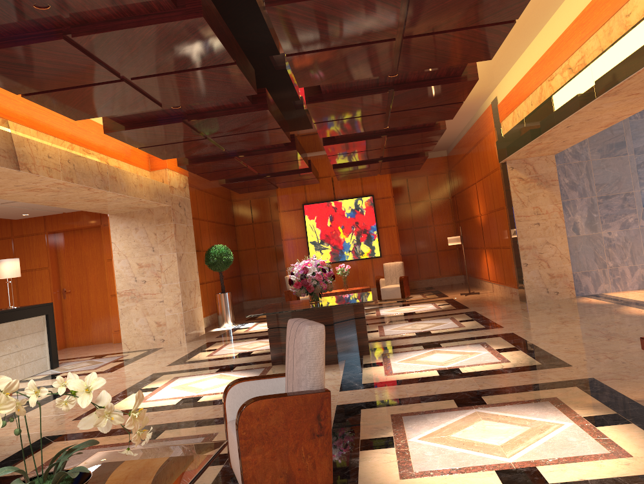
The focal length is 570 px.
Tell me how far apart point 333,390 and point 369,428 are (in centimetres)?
141

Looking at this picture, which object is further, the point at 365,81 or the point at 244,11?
the point at 365,81

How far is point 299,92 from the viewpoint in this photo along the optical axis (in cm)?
961

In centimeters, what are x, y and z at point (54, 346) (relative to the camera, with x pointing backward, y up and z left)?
(-1011, -183, 469)

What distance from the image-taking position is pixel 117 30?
436cm

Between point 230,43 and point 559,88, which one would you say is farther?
point 559,88

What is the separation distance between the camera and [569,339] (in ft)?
22.7

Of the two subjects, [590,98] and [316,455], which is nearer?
[316,455]

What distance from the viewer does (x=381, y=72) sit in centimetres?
623

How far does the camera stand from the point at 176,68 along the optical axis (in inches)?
209

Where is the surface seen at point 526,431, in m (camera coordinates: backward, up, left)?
(-3.97, -1.30, -1.40)

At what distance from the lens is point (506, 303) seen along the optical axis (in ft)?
36.9

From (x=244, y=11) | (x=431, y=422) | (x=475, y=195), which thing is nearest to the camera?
(x=431, y=422)

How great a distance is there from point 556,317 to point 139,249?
25.6 feet

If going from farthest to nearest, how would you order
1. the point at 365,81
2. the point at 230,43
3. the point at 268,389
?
the point at 365,81
the point at 230,43
the point at 268,389

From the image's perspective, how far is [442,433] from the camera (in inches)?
163

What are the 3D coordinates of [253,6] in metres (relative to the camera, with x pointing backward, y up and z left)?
(-6.17, 2.58, 0.74)

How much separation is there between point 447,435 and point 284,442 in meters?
1.36

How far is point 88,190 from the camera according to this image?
27.5 ft

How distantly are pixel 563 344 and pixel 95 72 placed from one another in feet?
19.0

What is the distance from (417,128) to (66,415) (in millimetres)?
6907

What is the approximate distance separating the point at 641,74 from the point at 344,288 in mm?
8457

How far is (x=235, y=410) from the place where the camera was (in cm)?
385
